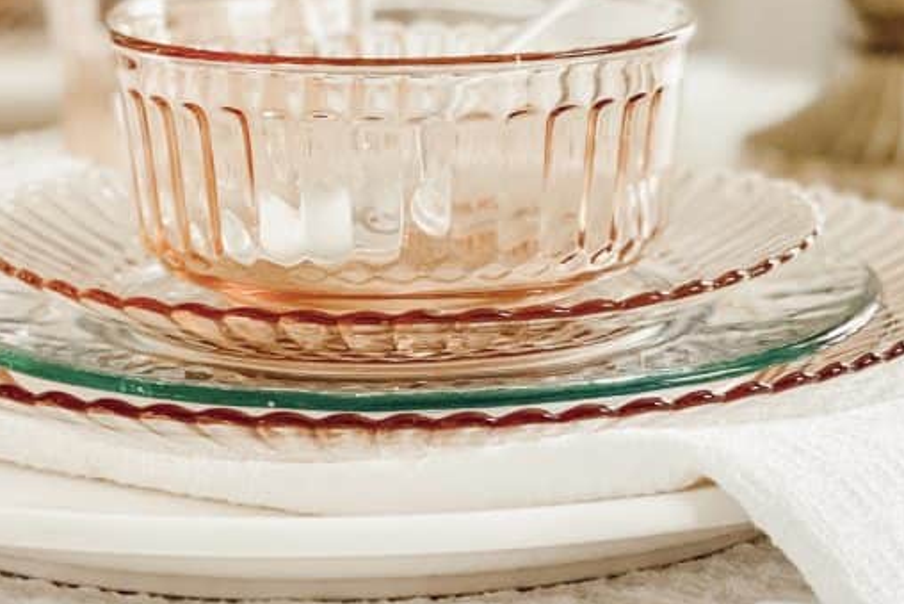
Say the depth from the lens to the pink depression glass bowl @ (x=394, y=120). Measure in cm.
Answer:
72.6cm, roughly.
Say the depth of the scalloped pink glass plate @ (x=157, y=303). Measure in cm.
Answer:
70.1cm, roughly.
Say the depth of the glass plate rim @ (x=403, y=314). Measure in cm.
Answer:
71.0cm, roughly.
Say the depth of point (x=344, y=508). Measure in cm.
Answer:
67.7cm, roughly.
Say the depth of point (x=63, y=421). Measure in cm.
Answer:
70.0cm, roughly.
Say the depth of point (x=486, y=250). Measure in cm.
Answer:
73.3cm, roughly.
